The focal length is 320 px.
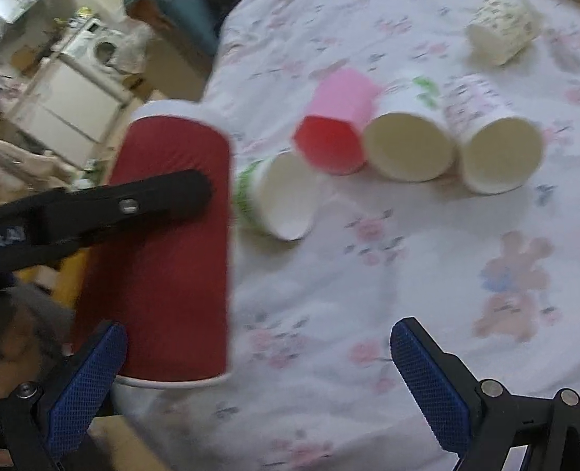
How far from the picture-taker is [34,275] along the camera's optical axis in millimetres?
1298

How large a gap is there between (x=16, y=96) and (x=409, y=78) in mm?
2724

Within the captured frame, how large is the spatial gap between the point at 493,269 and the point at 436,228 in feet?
0.182

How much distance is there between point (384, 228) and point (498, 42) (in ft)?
0.736

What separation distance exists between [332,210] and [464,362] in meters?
0.167

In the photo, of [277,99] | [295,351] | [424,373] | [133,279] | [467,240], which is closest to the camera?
[424,373]

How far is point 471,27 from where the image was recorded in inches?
9.37

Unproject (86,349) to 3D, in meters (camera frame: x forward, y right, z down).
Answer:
(0.082, -0.063, 0.037)

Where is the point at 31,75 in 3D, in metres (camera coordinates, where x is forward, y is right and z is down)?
(1.810, -2.165, -1.379)

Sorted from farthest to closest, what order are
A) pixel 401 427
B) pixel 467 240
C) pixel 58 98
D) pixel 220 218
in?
pixel 58 98
pixel 467 240
pixel 401 427
pixel 220 218

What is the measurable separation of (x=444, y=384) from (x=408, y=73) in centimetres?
24.9

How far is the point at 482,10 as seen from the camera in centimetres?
22.5

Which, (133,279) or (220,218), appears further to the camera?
(220,218)

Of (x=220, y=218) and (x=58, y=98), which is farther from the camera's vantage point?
(x=58, y=98)

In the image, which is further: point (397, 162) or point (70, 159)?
point (70, 159)

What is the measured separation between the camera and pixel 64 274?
131.0 cm

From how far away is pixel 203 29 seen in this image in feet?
1.769

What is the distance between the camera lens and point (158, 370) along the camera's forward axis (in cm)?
11.1

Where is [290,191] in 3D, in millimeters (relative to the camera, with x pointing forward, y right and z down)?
(270, 1, -37)

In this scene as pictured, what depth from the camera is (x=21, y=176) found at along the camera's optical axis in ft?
3.471

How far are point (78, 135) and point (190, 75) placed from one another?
1.893 metres

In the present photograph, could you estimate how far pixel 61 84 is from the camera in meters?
1.894

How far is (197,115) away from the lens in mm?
146
